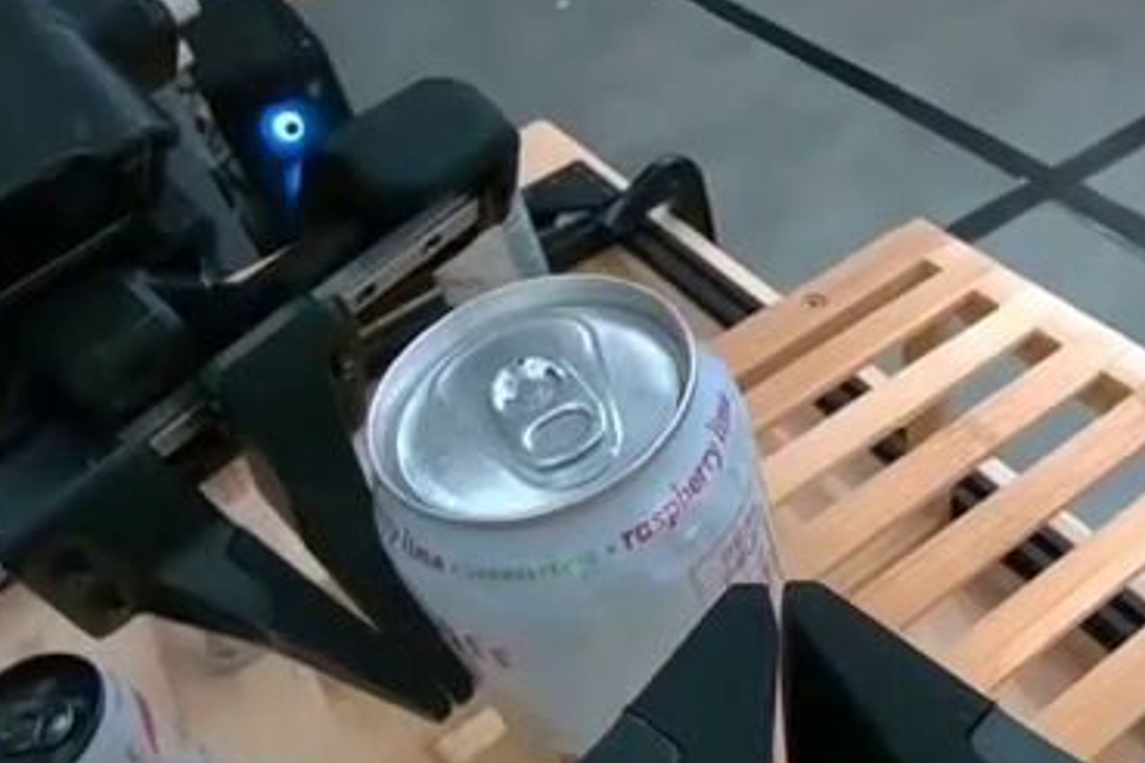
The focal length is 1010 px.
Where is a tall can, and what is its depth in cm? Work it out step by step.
Pixel: (560, 441)
Opposite edges: (422, 605), (723, 371)
Size in pixels = √((723 − 422)² + (605 − 371)²) = 381 px
Real size ≈ 6.2 cm
Depth = focal length × real size / size in pixels = 1010 × 6.2 / 381 = 16.4 cm
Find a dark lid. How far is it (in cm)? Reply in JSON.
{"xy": [13, 736], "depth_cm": 30.4}
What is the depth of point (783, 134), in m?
2.24
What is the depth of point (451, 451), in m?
0.16
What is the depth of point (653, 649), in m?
0.16
